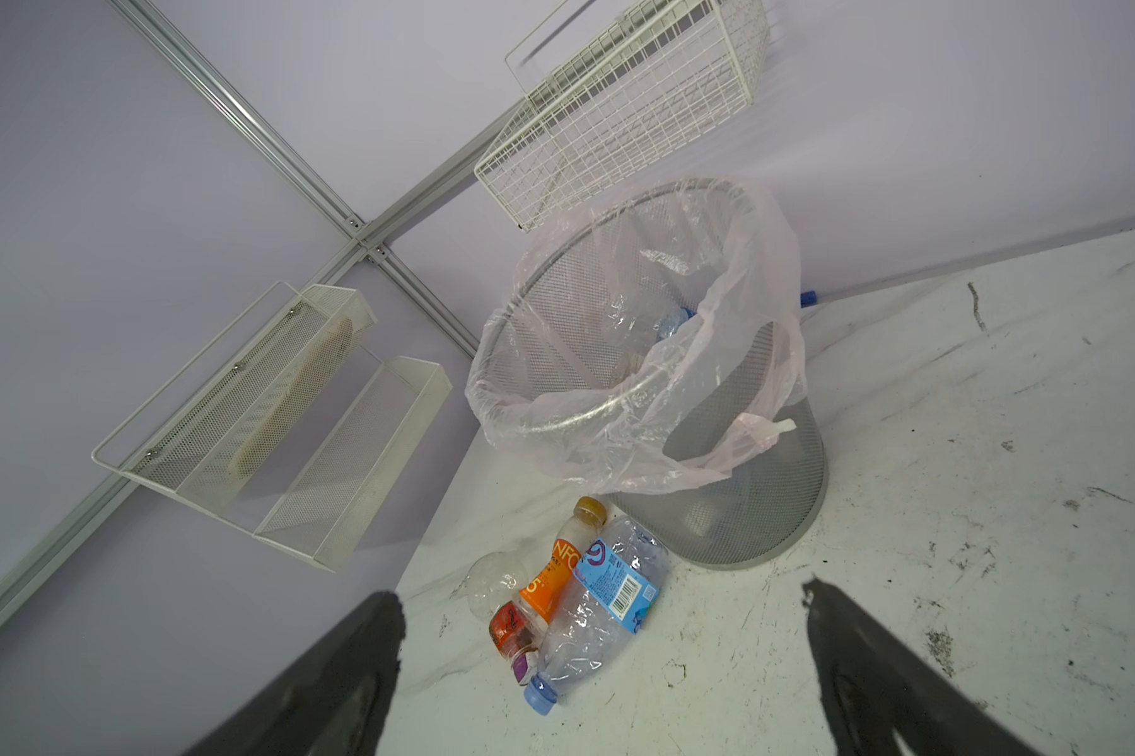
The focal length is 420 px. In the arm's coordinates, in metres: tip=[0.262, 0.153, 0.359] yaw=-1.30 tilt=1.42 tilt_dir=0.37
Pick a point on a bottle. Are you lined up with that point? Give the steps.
Bottle: at (611, 594)
Where the gripper would land if lowered vertically: below the image
Gap right in the image ≈ -0.183 m
Gap up in the image ≈ 0.174 m
Image right, in the arm's axes = (cos(yaw), sin(yaw)) = (cos(-1.30), sin(-1.30)) = (0.267, -0.964)
Image up, in the arm's axes = (-sin(yaw), cos(yaw)) = (0.964, 0.267)
Move = gap right · image right + gap up · image up = -0.183 · (0.267, -0.964) + 0.174 · (0.964, 0.267) = (0.119, 0.223) m
Goal = tip + move = (0.262, 0.153) + (0.119, 0.223) = (0.381, 0.376) m
Length of the move = √(0.119² + 0.223²) = 0.253 m
Lined up (within 0.02 m)? 0.253 ≥ 0.02, so no
